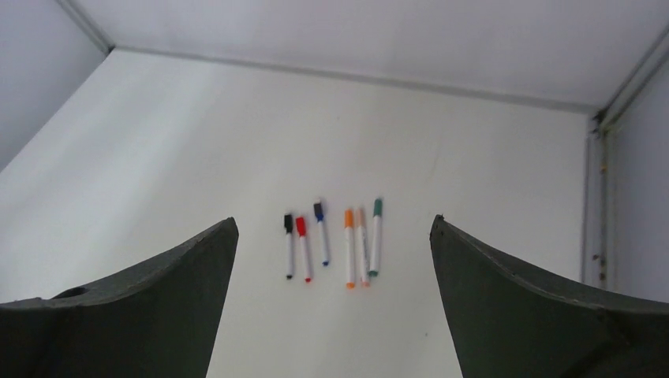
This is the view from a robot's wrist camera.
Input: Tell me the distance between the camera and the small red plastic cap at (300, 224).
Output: 54.8 cm
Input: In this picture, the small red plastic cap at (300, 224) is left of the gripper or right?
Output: left
